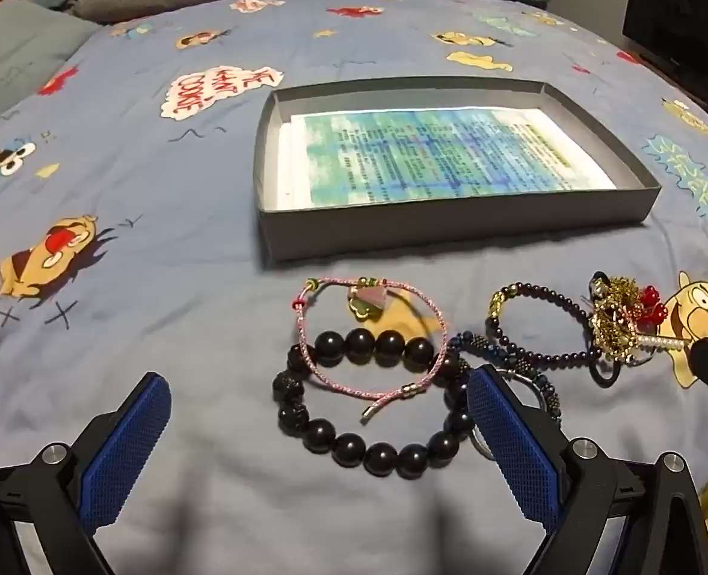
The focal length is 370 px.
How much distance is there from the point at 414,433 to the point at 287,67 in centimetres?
44.7

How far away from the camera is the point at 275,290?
0.655ft

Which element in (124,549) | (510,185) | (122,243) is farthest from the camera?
(510,185)

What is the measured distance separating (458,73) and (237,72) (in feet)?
0.938

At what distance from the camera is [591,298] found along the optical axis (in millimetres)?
192

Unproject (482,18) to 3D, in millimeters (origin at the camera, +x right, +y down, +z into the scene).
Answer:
(317, -614, 657)

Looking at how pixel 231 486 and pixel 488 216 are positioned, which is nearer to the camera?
pixel 231 486

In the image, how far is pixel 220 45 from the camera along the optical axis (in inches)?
19.87

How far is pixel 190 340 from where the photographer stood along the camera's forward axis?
17.6 centimetres

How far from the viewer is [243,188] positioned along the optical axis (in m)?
0.260

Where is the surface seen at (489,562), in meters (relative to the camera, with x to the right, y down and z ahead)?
(0.064, 0.124, 0.125)

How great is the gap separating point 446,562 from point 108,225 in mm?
304

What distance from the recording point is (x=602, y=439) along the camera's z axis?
0.156 metres

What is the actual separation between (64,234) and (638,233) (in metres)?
0.446

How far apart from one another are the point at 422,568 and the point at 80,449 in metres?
0.141

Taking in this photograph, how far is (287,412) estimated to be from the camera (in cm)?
15.7

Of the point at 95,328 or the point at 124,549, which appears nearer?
the point at 124,549

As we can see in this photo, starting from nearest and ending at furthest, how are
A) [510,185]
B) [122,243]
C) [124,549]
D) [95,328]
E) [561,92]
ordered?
1. [124,549]
2. [95,328]
3. [122,243]
4. [510,185]
5. [561,92]

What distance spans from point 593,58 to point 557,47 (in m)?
0.087

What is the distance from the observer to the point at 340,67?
1.342ft

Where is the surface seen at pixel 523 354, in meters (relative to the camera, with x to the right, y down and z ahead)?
(0.089, 0.036, 0.179)

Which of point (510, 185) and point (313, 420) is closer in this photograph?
point (313, 420)

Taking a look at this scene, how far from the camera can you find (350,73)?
39.5 cm
